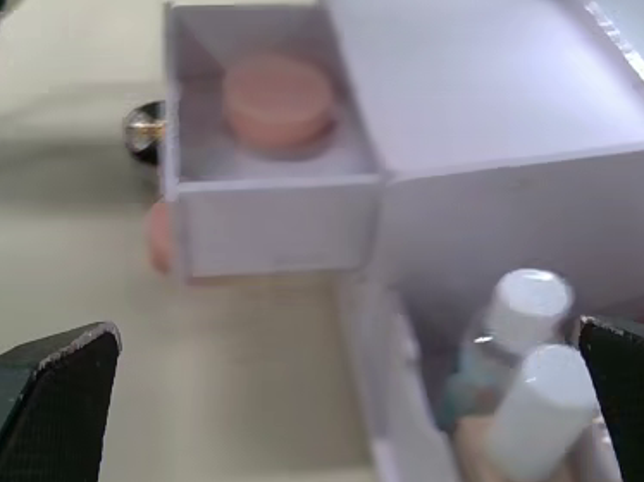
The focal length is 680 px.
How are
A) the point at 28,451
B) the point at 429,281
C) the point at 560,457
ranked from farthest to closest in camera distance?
the point at 429,281, the point at 560,457, the point at 28,451

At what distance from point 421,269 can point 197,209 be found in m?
0.095

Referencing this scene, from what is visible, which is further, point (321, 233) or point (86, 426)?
point (321, 233)

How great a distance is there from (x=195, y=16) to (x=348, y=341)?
17.8 centimetres

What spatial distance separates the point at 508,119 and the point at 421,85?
0.132 feet

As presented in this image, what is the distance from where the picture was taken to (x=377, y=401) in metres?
0.297

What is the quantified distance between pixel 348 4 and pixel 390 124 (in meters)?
0.100

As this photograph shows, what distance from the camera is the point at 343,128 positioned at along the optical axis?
33.0 cm

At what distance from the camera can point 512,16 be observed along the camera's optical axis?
346mm

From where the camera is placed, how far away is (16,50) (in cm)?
50.9

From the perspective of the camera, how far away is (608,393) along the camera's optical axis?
3.81 inches

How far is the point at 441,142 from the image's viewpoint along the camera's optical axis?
26.6 cm

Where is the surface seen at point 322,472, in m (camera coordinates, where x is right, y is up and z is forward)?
(0.001, -0.102, 0.295)

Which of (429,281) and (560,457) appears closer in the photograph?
(560,457)

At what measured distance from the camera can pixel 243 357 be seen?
0.333 metres

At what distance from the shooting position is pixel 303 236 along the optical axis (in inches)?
10.60

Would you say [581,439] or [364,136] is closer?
[581,439]

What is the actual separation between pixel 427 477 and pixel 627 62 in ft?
0.662

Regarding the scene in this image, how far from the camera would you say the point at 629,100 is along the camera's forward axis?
0.293m

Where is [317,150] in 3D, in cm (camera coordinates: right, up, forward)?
(-0.2, 4.3, 32.6)

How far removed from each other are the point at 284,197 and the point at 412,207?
0.157ft

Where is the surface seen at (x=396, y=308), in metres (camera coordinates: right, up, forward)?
(0.031, -0.028, 0.281)

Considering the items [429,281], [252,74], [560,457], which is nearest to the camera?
[560,457]
